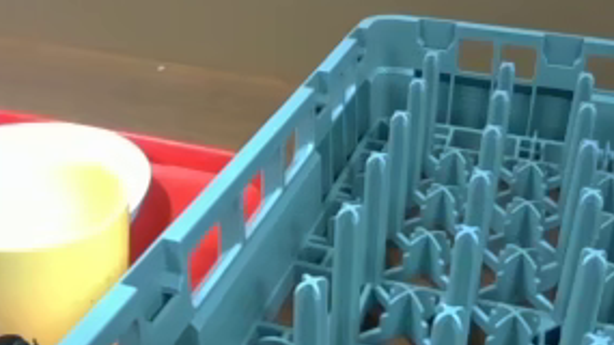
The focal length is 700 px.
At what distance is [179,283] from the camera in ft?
0.920

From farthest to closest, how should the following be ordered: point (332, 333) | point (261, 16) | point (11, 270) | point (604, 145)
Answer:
1. point (261, 16)
2. point (604, 145)
3. point (332, 333)
4. point (11, 270)

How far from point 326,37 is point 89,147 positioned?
0.783ft

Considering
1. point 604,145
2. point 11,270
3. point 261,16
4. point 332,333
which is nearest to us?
point 11,270

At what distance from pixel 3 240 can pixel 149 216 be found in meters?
0.130

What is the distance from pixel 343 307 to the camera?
0.335 metres

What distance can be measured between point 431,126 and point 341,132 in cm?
7.6

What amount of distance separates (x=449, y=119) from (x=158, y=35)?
0.324m

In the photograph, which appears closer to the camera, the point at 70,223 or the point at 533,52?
the point at 70,223

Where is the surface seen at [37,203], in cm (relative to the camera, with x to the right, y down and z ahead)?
(-12.6, 1.4, 34.3)

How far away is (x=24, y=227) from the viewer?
13.35 inches

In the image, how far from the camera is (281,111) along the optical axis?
36.8 cm

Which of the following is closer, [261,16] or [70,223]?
[70,223]

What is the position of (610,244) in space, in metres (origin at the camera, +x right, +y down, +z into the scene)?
(0.180, 0.043, 0.403)

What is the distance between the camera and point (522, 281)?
382 mm

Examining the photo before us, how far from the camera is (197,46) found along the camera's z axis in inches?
27.18

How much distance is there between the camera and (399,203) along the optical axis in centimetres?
42.0

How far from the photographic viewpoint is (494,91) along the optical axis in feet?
1.608

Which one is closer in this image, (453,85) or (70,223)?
(70,223)

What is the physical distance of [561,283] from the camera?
363 millimetres

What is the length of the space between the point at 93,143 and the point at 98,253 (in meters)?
0.222

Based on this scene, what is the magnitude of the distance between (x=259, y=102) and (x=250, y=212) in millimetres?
265

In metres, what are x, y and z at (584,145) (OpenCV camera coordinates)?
(0.173, -0.017, 0.421)
